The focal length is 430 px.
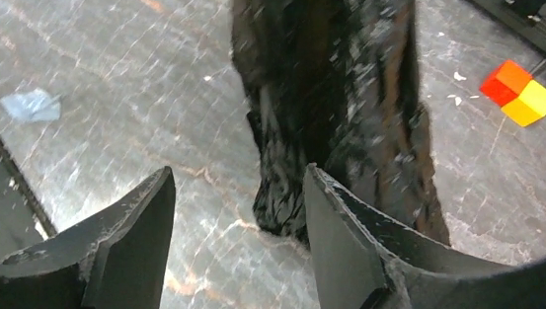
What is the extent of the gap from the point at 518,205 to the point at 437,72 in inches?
5.14

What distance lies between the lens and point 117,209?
10.3cm

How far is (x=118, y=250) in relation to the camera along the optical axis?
0.081m

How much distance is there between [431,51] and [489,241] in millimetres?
173

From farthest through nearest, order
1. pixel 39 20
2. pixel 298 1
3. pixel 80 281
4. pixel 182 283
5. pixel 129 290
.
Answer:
pixel 39 20
pixel 182 283
pixel 298 1
pixel 129 290
pixel 80 281

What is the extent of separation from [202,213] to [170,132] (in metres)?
0.070

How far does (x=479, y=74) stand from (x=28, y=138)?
39.2cm

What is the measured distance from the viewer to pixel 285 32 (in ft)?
0.421

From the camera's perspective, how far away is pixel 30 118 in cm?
31.7

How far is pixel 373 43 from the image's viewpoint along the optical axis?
0.124 meters

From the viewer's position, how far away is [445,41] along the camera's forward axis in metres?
0.407

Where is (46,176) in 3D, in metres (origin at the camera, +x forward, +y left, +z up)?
(0.308, 0.169, -0.016)

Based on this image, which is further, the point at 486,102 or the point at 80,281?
the point at 486,102

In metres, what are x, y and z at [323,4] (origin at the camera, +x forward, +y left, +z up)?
(0.122, -0.014, 0.043)

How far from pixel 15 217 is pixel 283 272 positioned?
0.196 meters

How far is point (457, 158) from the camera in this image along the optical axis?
370 mm

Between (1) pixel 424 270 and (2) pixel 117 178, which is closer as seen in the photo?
(1) pixel 424 270

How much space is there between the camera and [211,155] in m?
0.334

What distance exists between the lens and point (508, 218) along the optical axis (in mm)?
360

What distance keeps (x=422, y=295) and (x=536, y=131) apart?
400mm

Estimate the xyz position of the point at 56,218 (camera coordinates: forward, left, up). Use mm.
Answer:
(300, 156, -46)

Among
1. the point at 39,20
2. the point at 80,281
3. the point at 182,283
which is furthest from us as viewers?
the point at 39,20

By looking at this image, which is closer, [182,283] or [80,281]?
[80,281]
